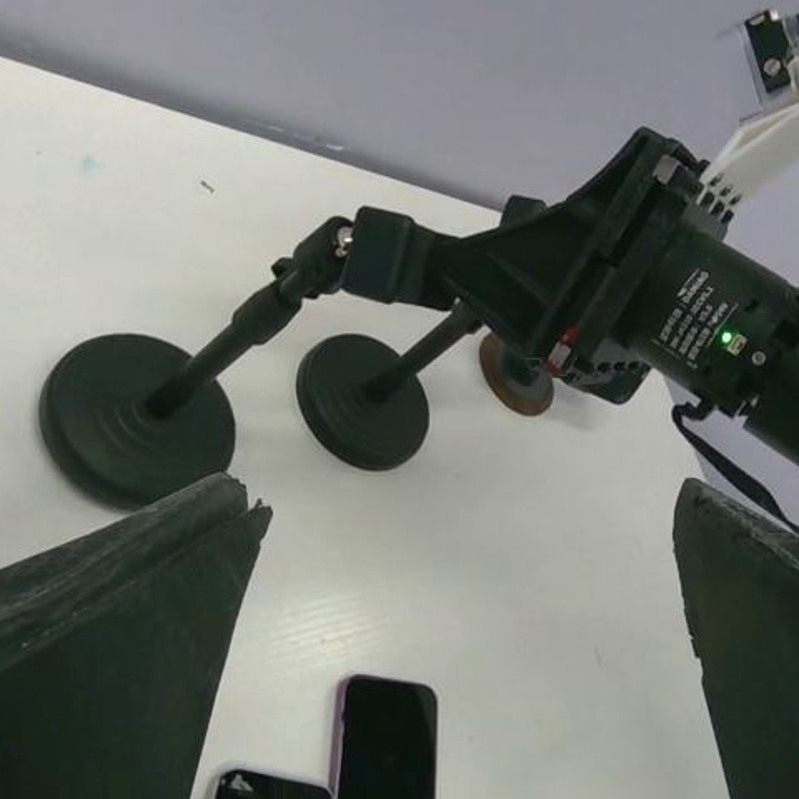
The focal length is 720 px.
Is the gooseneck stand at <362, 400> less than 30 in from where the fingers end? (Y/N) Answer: Y
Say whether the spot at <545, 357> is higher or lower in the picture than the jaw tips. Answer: higher
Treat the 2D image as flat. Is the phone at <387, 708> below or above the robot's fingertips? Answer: below
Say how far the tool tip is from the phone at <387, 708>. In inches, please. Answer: 14 in
